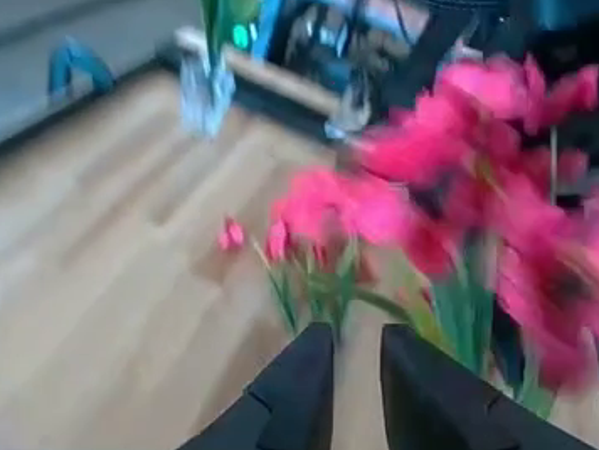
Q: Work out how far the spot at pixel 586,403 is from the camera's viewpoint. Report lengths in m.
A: 0.594m
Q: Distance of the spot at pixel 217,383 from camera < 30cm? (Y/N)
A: N
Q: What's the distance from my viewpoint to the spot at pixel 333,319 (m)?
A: 0.575m
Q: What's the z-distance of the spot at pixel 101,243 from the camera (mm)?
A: 555mm
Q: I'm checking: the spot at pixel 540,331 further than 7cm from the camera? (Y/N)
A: Y
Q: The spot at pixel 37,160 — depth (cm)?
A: 61.9cm
